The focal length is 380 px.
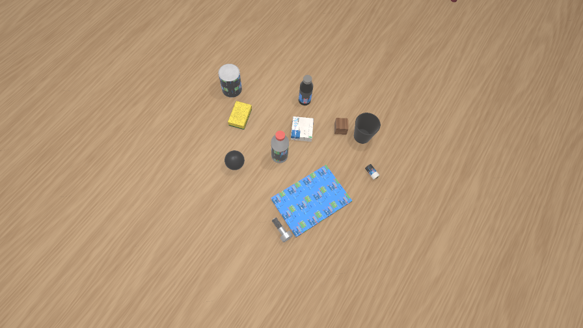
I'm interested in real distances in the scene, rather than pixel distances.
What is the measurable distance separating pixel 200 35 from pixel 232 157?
23.01 inches

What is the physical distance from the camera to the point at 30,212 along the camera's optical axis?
47.55 inches

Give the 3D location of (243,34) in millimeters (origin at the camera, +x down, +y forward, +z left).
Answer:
(-518, 1520, 194)

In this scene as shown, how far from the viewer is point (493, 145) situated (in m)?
1.373

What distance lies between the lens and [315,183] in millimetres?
1277

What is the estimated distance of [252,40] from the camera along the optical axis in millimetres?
1512

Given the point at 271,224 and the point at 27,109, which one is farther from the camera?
the point at 27,109

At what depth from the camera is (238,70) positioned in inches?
51.98

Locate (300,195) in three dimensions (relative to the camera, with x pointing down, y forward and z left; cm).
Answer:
(10.5, 125.7, -2.9)

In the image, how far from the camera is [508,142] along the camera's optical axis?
4.529 feet

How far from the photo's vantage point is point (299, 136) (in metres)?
1.321

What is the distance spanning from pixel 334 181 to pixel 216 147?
425mm

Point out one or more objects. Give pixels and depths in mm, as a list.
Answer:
- bottle [280, 147]: 1203 mm
- can [230, 80]: 1305 mm
- box [302, 129]: 1333 mm
- battery [372, 172]: 1285 mm

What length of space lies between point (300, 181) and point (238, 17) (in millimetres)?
757

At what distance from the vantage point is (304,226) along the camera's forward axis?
1217 millimetres

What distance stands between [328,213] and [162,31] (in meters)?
0.974

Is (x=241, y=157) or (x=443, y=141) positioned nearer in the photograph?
(x=241, y=157)

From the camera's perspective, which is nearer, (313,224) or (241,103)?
(313,224)
